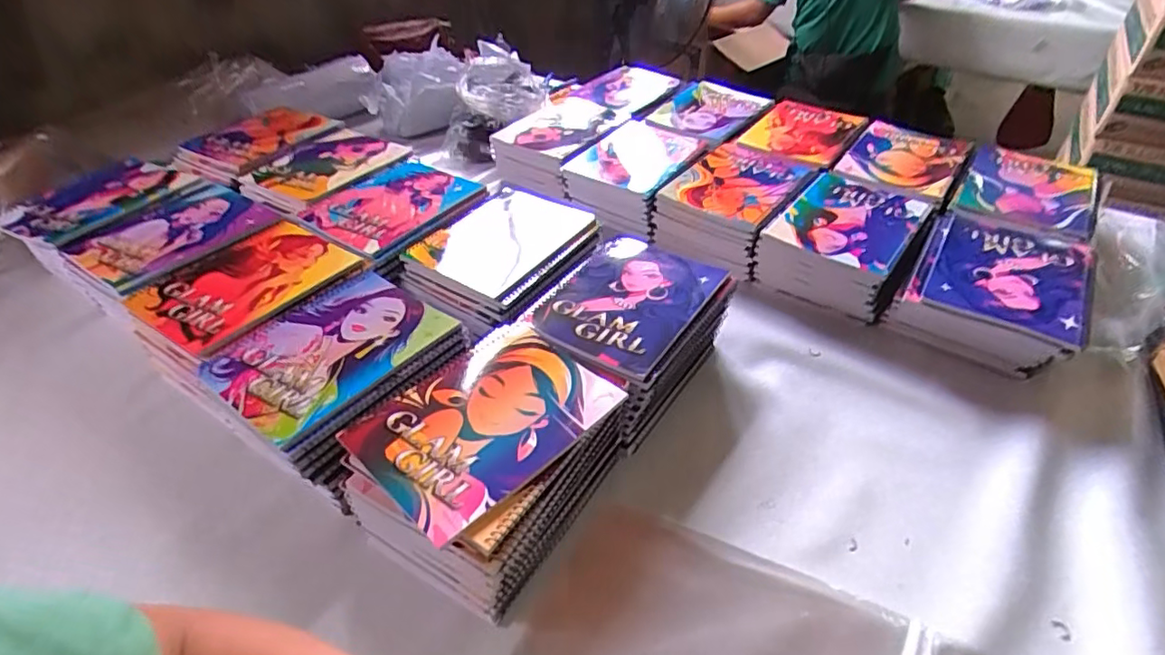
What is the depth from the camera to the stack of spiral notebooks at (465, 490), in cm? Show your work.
Opposite edges: (551, 343), (395, 558)
Real size parallel to the image plane ≈ 24.0 cm
Size in the image = sqrt((551 - 395)^2 + (558 - 343)^2) = 266 px
Focal length ≈ 590 px
Distance from the camera = focal length * real size / size in the image = 590 * 24.0 / 266 = 53.2 cm
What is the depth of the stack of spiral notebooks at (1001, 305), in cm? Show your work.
Opposite edges: (896, 292), (1087, 340)
Real size parallel to the image plane ≈ 23.2 cm
Size in the image = sqrt((1087 - 896)^2 + (340 - 292)^2) = 197 px
Distance from the camera = focal length * real size / size in the image = 590 * 23.2 / 197 = 69.5 cm
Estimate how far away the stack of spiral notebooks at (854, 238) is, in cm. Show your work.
Opposite edges: (757, 239), (894, 287)
Real size parallel to the image plane ≈ 19.6 cm
Size in the image = sqrt((894 - 757)^2 + (287 - 239)^2) = 145 px
Distance from the camera = focal length * real size / size in the image = 590 * 19.6 / 145 = 79.8 cm
